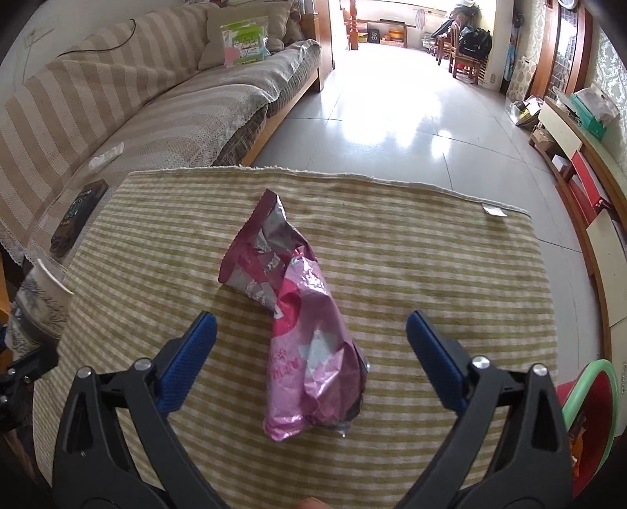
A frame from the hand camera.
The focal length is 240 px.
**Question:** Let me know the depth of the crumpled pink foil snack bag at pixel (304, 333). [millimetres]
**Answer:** about 103 millimetres

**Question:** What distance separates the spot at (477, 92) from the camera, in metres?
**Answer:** about 1.540 metres

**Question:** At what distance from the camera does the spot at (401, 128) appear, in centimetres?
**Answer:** about 109.4 centimetres

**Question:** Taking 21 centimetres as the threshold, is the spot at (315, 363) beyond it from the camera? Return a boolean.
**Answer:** false

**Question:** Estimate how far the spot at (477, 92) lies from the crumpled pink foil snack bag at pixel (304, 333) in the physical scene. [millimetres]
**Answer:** about 2612 millimetres

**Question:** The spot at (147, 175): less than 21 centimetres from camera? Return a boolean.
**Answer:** false

